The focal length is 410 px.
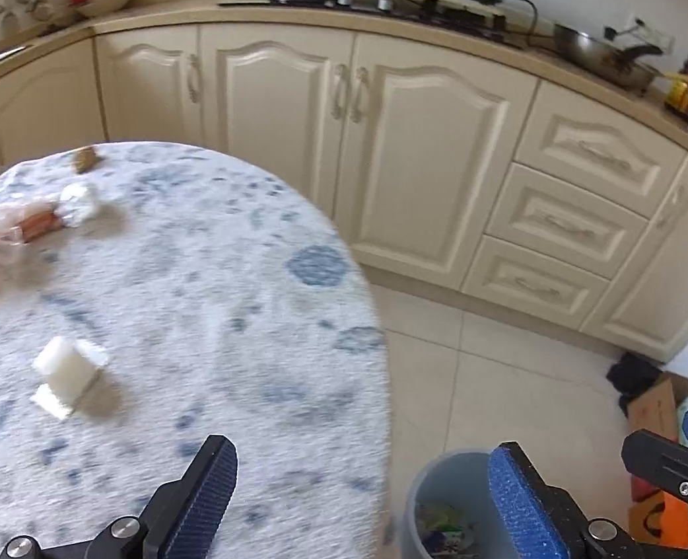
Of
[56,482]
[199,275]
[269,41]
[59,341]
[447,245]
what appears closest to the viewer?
[56,482]

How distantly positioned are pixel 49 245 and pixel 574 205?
1043mm

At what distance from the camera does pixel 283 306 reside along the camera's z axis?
24.4cm

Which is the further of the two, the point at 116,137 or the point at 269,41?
the point at 116,137

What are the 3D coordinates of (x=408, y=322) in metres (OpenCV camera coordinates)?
(0.186, 0.122, 1.174)

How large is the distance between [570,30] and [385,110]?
1.879 feet

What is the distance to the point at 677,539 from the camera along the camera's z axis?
1.574 ft

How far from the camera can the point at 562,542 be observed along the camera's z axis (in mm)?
60

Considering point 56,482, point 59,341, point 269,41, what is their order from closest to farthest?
point 56,482 < point 59,341 < point 269,41

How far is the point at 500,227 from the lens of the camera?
1.020 metres

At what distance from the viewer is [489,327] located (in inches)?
47.30

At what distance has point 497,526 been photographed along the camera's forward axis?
642 mm

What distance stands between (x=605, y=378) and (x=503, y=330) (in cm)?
39.1

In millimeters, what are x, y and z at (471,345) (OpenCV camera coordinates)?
(370, 185, 1139)

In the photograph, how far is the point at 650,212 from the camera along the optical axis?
829 mm

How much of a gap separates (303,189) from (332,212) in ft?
0.340

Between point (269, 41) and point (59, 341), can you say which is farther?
point (269, 41)

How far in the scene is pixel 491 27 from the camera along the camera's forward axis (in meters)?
0.937

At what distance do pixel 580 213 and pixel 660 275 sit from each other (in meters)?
0.338

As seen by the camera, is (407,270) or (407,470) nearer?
(407,470)

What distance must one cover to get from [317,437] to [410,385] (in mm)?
873

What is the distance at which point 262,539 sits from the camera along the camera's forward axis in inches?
5.77

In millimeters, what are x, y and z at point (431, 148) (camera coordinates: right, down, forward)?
(205, -319, 937)
